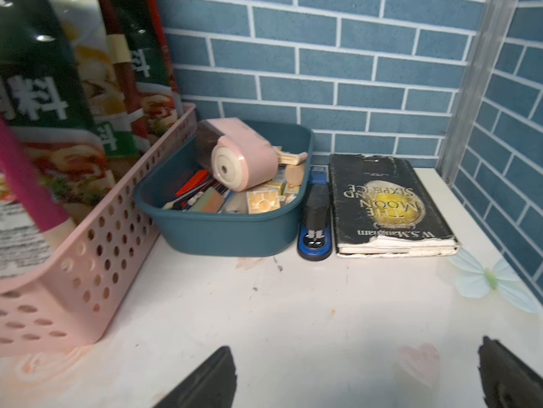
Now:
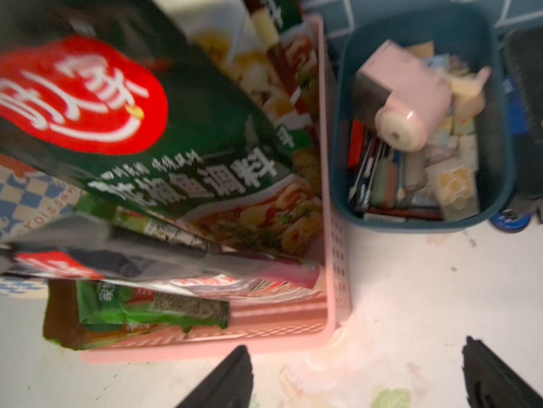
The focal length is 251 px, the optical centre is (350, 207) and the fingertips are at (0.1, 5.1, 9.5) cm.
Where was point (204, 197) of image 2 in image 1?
out of view
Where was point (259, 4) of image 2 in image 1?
[118, 32]
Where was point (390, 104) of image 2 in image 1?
[222, 143]
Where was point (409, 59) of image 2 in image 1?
[247, 128]
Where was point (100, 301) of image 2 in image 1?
out of view
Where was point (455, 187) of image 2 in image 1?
[263, 206]
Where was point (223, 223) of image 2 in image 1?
out of view
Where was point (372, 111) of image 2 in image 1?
[211, 154]
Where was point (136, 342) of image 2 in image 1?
out of view
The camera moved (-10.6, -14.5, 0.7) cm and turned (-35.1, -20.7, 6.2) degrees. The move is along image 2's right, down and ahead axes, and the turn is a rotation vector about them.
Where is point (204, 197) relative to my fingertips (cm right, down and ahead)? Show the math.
In image 1: out of view, so can't triangulate
Depth by eye ≈ 18.2 cm
Right of the camera = (x - centre x) · depth / focal length = (204 - 350) · 18.2 / 251 = -10.6 cm
Down from the camera = (y - centre y) · depth / focal length = (197 - 207) · 18.2 / 251 = -0.7 cm
Offset = (right, down, depth) - fingertips = (-10.6, -0.7, 18.2) - (0.1, 5.1, 9.5) = (-10.7, -5.8, 8.7) cm
Between the fingers? no
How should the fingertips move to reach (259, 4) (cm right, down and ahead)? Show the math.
In image 1: (118, 32)
Lens distortion: small
Without the rotation = (118, 32) rotated by (35.1, 20.7, -6.2) degrees = (102, -198)
Shift in y = -198 - 4 = -202 px
Pixels from centre = -198 - 207 = -405 px
Depth = (focal length · move down - pixels from centre · move ahead) / shift = (251 · (-14.5) - (-405) · 0.7) / (-202) = (-3639.5 - (-283.5)) / (-202) = -3356 / (-202) = 16.6 cm
Right of the camera ≈ -6.0 cm
Down from the camera ≈ -12.5 cm
Offset = (right, down, depth) - fingertips = (-6.0, -12.5, 16.6) - (0.1, 5.1, 9.5) = (-6.1, -17.6, 7.1) cm
Between the fingers? no
